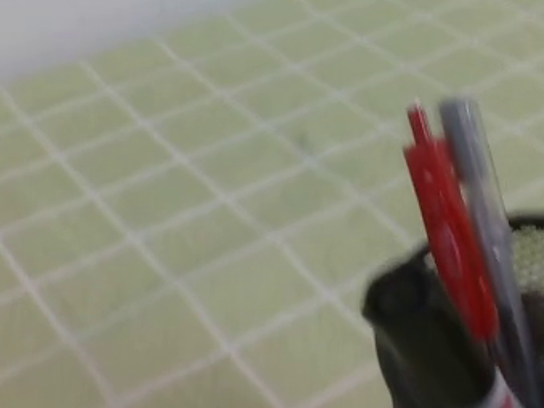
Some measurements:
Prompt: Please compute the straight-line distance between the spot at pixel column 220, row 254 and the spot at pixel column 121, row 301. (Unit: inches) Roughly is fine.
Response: 2 in.

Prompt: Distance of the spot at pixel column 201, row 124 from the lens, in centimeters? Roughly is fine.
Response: 49 cm.

